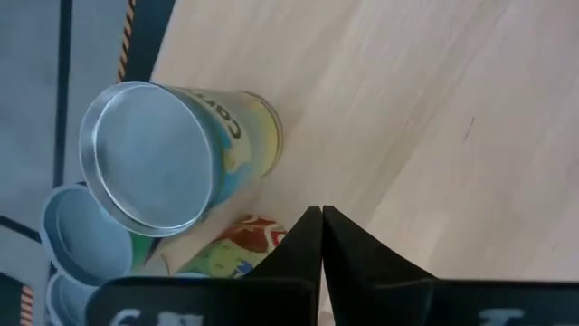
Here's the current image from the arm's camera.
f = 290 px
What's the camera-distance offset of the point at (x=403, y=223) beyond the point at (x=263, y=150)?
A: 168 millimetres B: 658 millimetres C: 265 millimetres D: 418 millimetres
A
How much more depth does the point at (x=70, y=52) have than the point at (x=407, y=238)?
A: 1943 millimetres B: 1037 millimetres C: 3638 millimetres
B
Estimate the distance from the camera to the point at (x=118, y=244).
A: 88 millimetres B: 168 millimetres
B
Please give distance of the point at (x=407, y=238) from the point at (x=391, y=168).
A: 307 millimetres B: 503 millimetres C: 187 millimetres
C
